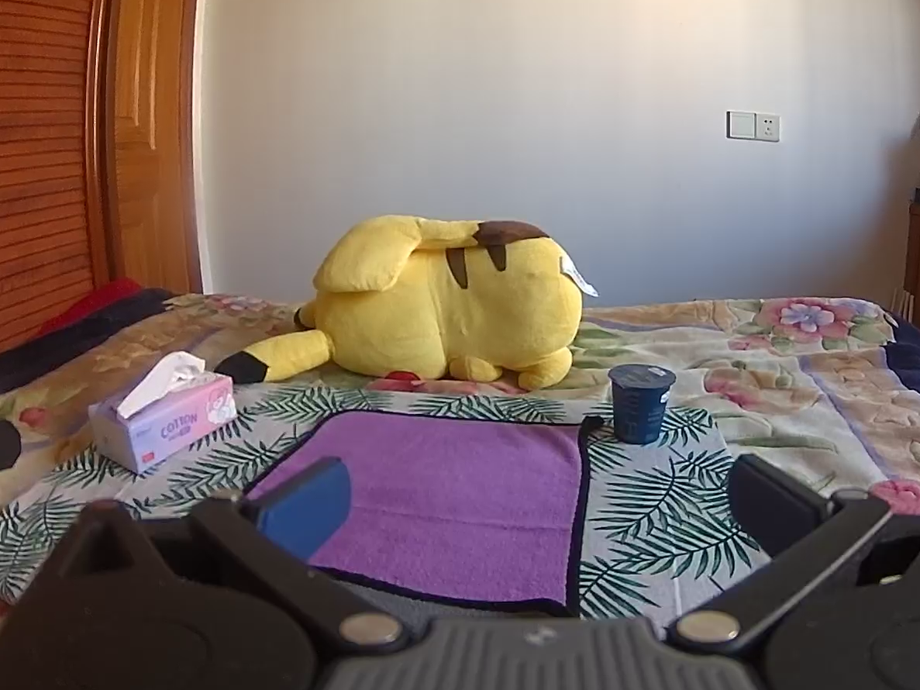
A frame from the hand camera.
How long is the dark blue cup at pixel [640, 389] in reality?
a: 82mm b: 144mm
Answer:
a
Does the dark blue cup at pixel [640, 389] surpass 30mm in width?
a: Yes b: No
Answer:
a
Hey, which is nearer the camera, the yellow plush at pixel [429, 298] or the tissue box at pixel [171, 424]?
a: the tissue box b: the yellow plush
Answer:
a
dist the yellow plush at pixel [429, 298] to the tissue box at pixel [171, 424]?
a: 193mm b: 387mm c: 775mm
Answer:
b
